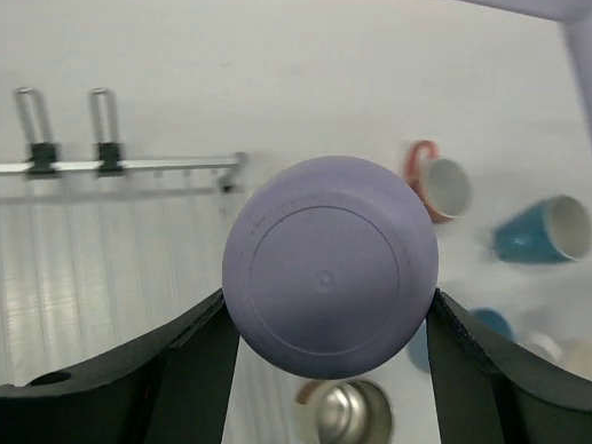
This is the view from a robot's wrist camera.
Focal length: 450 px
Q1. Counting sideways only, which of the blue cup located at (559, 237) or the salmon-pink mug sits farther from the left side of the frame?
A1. the blue cup

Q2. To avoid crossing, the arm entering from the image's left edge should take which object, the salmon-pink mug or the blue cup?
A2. the salmon-pink mug

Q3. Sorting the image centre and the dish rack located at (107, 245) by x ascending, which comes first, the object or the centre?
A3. the object

